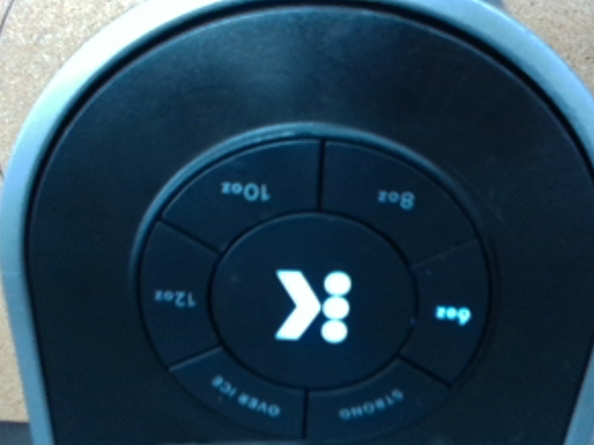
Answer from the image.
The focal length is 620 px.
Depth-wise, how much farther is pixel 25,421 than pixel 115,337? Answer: 422 mm
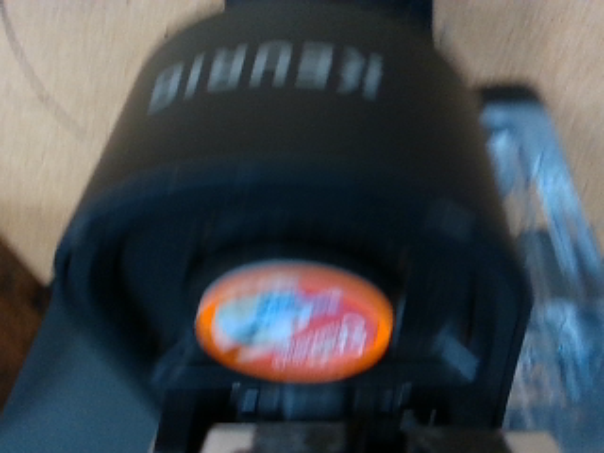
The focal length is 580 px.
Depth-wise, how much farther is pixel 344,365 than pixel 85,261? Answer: 26 mm
